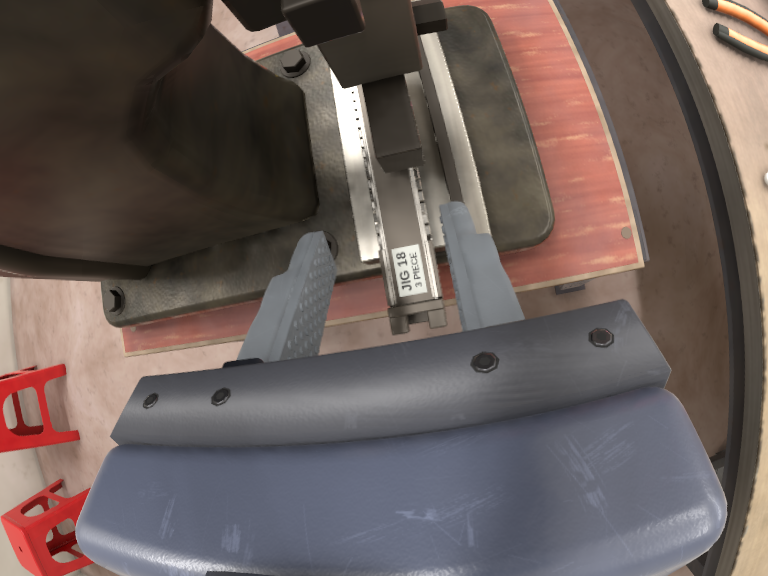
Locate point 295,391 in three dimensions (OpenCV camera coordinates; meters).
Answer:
(-0.016, 0.019, 0.066)

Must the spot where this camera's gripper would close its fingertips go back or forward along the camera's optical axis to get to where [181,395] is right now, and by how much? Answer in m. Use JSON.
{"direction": "back", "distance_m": 0.083}

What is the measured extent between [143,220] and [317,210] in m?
0.125

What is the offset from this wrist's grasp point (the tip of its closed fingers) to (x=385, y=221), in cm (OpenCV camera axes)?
(0.0, -1.9, 6.9)

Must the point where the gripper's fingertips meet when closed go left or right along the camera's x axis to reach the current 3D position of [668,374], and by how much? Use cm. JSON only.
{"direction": "right", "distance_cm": 4.4}

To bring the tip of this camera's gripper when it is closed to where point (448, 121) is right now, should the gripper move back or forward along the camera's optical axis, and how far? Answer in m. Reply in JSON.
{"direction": "forward", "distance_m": 0.082}

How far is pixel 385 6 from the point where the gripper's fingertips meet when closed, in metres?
0.093

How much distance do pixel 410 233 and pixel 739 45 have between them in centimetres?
37.7

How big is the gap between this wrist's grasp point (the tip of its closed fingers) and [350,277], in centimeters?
11.9

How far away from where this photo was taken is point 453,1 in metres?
0.289

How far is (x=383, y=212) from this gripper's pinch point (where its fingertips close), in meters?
0.073

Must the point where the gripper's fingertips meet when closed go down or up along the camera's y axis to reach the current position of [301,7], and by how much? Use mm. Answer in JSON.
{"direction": "up", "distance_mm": 29}

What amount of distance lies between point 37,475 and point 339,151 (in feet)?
7.932

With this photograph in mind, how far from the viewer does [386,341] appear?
102.2 centimetres

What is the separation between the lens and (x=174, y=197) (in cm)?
16.6

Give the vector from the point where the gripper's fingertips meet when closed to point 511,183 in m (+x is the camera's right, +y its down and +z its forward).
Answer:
(0.088, -0.052, 0.095)

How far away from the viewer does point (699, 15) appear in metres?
0.214

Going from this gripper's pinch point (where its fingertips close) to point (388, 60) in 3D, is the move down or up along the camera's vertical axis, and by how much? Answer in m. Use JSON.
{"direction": "up", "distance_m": 0.084}

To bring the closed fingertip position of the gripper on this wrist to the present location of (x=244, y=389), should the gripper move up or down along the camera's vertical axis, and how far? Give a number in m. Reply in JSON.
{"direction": "down", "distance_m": 0.040}

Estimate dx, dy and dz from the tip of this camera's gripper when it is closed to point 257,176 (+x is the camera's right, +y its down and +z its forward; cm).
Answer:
(-7.7, -4.7, 6.2)
